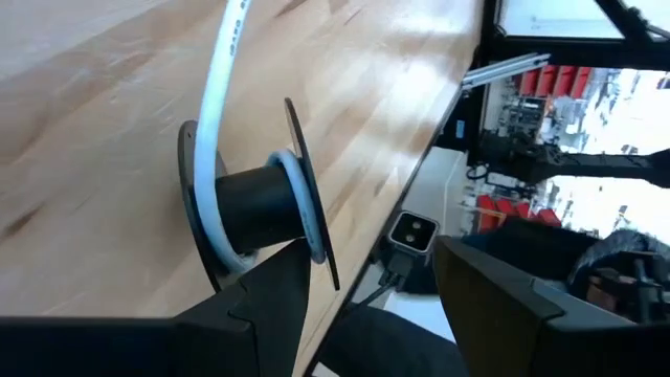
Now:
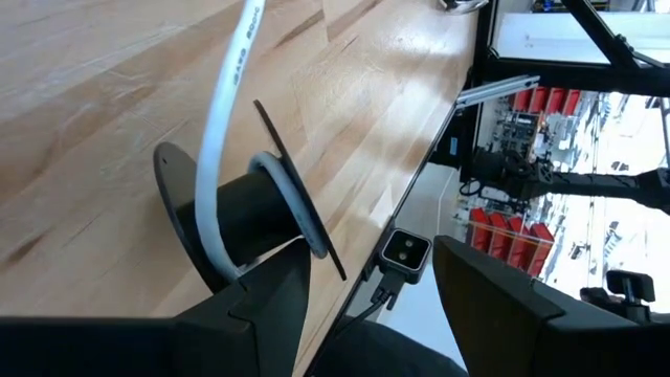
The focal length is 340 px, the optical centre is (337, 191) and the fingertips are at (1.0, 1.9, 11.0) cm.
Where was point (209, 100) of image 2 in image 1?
[207, 71]
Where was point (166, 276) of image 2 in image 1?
[171, 256]
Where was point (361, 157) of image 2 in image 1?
[366, 139]
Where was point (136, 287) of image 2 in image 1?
[139, 266]
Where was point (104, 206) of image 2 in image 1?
[102, 180]
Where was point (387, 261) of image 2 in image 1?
[395, 243]
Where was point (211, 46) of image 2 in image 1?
[208, 14]
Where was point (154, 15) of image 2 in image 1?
out of view
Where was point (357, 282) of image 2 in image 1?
[364, 266]
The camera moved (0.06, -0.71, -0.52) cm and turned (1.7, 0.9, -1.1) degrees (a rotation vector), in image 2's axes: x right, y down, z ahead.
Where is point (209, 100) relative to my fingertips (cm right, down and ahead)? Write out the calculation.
Same point in image 1: (207, 71)
Lens distortion: small
With the camera's turn undone = (207, 71) rotated by (-1.7, -0.9, 1.1) degrees = (204, 79)
Parallax in y = 79 − 100 = -21 px
Pixels from centre = 79 − 191 = -112 px
Depth = (focal length × move down − pixels from centre × move ahead) ÷ parallax = (340 × (-0.71) − (-112) × (-0.52)) ÷ (-21) = (-241.4 − 58.24) ÷ (-21) = -299.64 ÷ (-21) = 14.3 cm
Right of the camera = (x − centre x) × depth ÷ focal length = (209 − 337) × 14.3 ÷ 340 = -5.4 cm
Down from the camera = (y − centre y) × depth ÷ focal length = (100 − 191) × 14.3 ÷ 340 = -3.8 cm
From the fingertips = (right, down, depth) − fingertips = (-5.4, -3.8, 14.3) − (1.0, 1.9, 11.0) = (-6.4, -5.7, 3.3) cm
Between the fingers? no
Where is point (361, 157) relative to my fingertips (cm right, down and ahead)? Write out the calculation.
Same point in image 1: (366, 139)
Lens distortion: small
With the camera's turn undone = (366, 139) rotated by (-1.7, -0.9, 1.1) degrees = (361, 150)
Parallax in y = 150 − 157 = -7 px, too small to triangulate
Depth ≈ 29.1 cm
Right of the camera = (x − centre x) × depth ÷ focal length = (361 − 337) × 29.1 ÷ 340 = 2.1 cm
Down from the camera = (y − centre y) × depth ÷ focal length = (157 − 191) × 29.1 ÷ 340 = -2.9 cm
From the fingertips = (right, down, depth) − fingertips = (2.1, -2.9, 29.1) − (1.0, 1.9, 11.0) = (1.1, -4.8, 18.1) cm
Between the fingers? no
